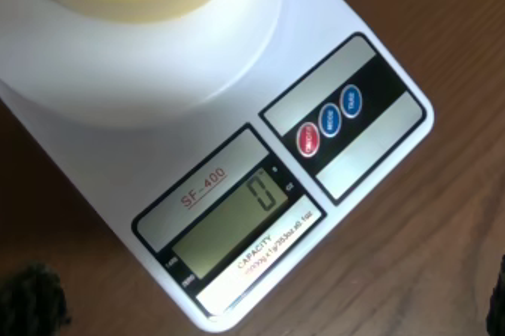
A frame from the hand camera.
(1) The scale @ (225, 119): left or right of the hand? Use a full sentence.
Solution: Compared with the jaws, the scale @ (225, 119) is off to the left.
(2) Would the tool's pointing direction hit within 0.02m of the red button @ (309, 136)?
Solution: no
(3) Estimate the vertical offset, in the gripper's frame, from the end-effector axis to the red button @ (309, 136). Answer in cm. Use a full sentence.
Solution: In the gripper's own frame, the vertical correction needed to align with the red button @ (309, 136) is 3.3cm down.
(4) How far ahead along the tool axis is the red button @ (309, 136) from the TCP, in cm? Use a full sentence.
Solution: Along where the gripper points, the separation between its tips and the red button @ (309, 136) is 12.9cm.
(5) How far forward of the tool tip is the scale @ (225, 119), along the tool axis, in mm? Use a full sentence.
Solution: Along the gripper's pointing direction, the scale @ (225, 119) lies ahead of the fingertips by 125mm.
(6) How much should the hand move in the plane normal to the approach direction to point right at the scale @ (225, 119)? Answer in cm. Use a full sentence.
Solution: To center the scale @ (225, 119) on the tool axis, the gripper moves 2.5cm left and 2.3cm down.
